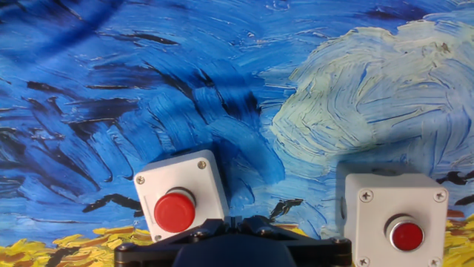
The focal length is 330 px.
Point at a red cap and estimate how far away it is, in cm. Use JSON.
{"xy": [175, 212], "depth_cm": 27.5}
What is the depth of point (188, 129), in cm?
36.0
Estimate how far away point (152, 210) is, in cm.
30.5
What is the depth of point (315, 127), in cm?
35.2
